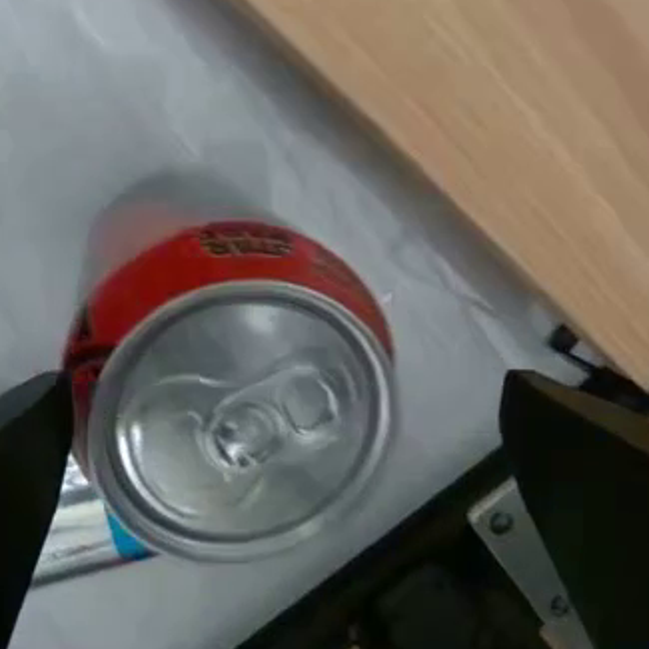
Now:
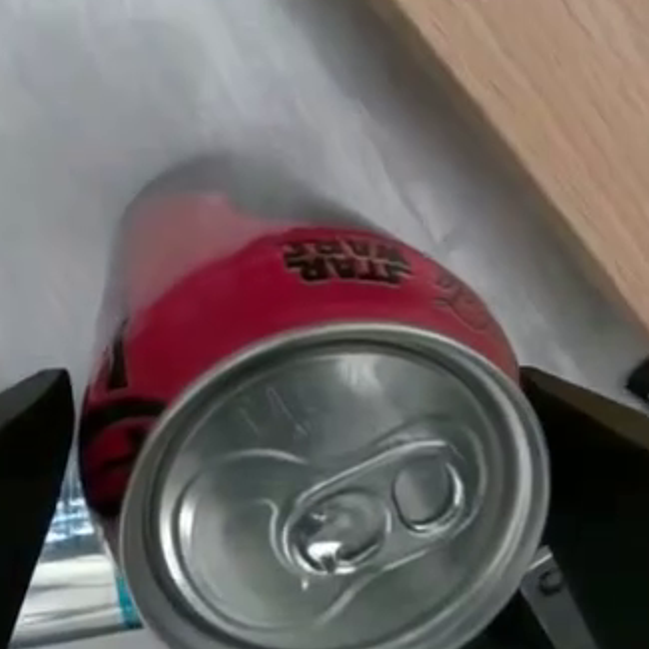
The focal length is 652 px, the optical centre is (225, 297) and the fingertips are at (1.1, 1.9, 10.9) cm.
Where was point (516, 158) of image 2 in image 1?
[411, 162]
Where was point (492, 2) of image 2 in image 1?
[369, 37]
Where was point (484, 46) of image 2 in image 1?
[372, 76]
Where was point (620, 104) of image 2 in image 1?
[492, 113]
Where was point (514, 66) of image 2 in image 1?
[400, 91]
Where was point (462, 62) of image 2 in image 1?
[354, 89]
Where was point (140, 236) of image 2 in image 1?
[102, 240]
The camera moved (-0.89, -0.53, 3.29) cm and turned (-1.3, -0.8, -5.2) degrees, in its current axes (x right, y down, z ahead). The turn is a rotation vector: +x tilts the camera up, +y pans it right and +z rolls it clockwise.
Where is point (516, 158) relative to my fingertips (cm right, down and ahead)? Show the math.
In image 1: (411, 162)
Lens distortion: small
Corrected for the turn = (411, 162) rotated by (1.3, 0.8, 5.2) degrees = (434, 164)
Disparity in x = 434 − 516 = -82 px
Pixels from centre = 434 − 225 = 209 px
Depth = (focal length × move right − pixels from centre × move ahead) ÷ disparity = (652 × (-0.89) − 209 × 3.29) ÷ (-82) = (-580.28 − 687.61) ÷ (-82) = -1267.89 ÷ (-82) = 15.5 cm
Right of the camera = (x − centre x) × depth ÷ focal length = (516 − 225) × 15.5 ÷ 652 = 6.9 cm
Down from the camera = (y − centre y) × depth ÷ focal length = (158 − 297) × 15.5 ÷ 652 = -3.3 cm
From the fingertips = (right, down, depth) − fingertips = (6.9, -3.3, 15.5) − (1.1, 1.9, 10.9) = (5.8, -5.2, 4.6) cm
Would closing now pinch that exact spot? no
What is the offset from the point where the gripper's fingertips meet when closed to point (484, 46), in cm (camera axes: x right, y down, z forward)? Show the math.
In image 1: (372, 76)
Lens distortion: small
Corrected for the turn = (372, 76) rotated by (1.3, 0.8, 5.2) degrees = (403, 73)
Disparity in x = 403 − 484 = -81 px
Pixels from centre = 403 − 225 = 178 px
Depth = (focal length × move right − pixels from centre × move ahead) ÷ disparity = (652 × (-0.89) − 178 × 3.29) ÷ (-81) = (-580.28 − 585.62) ÷ (-81) = -1165.9 ÷ (-81) = 14.4 cm
Right of the camera = (x − centre x) × depth ÷ focal length = (484 − 225) × 14.4 ÷ 652 = 5.7 cm
Down from the camera = (y − centre y) × depth ÷ focal length = (46 − 297) × 14.4 ÷ 652 = -5.5 cm
From the fingertips = (right, down, depth) − fingertips = (5.7, -5.5, 14.4) − (1.1, 1.9, 10.9) = (4.6, -7.4, 3.5) cm
Would closing now pinch that exact spot? no
